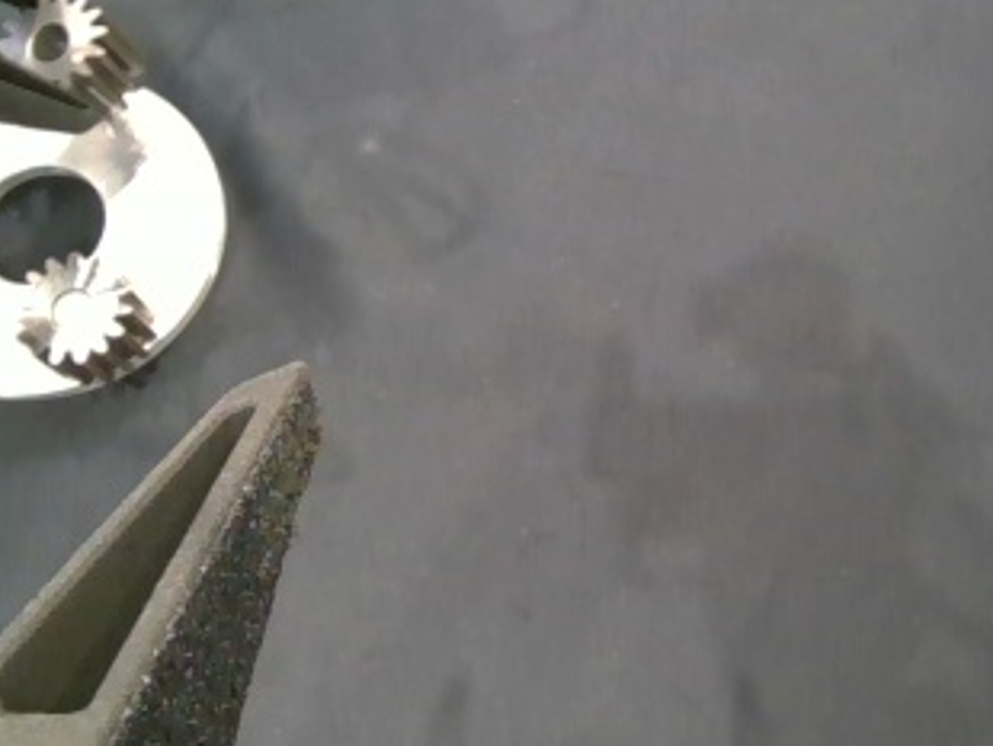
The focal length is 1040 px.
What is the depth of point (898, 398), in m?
0.402
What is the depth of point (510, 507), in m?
0.385
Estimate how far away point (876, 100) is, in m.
0.435
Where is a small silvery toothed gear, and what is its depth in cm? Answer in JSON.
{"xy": [65, 43], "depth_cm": 37.3}
